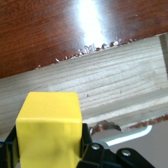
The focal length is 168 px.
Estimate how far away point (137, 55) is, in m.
0.276
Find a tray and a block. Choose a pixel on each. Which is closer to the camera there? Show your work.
Tray: pixel (84, 83), depth ≈ 27.3 cm
Block: pixel (49, 142), depth ≈ 12.8 cm
Comparison: 12.8 < 27.3
Closer: block
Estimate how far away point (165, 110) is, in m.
0.225
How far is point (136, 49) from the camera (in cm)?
27.6
